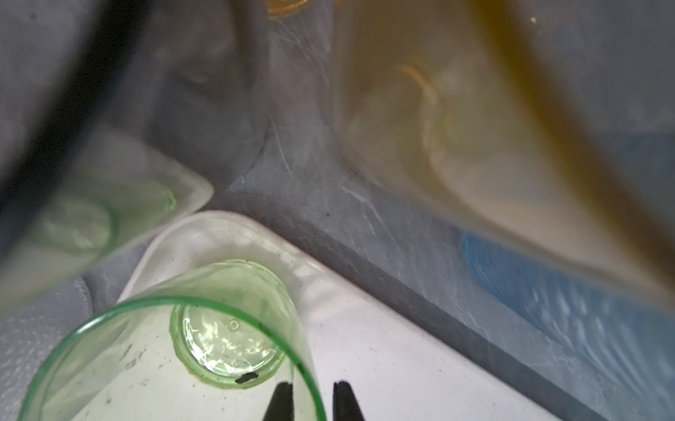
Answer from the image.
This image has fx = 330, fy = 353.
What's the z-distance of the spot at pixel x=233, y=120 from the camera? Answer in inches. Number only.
5.8
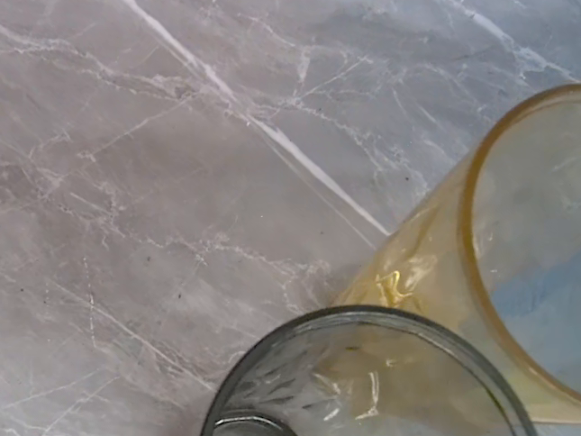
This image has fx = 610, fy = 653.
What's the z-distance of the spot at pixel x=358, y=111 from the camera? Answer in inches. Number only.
13.5
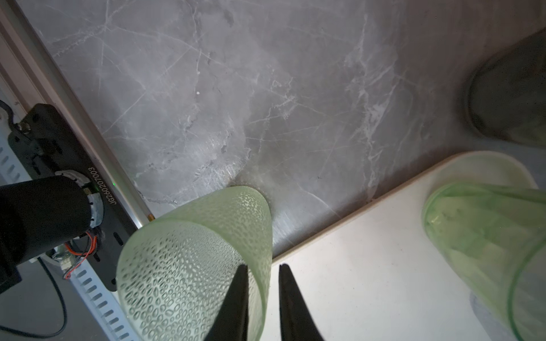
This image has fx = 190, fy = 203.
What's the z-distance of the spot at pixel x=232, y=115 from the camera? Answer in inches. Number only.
6.8
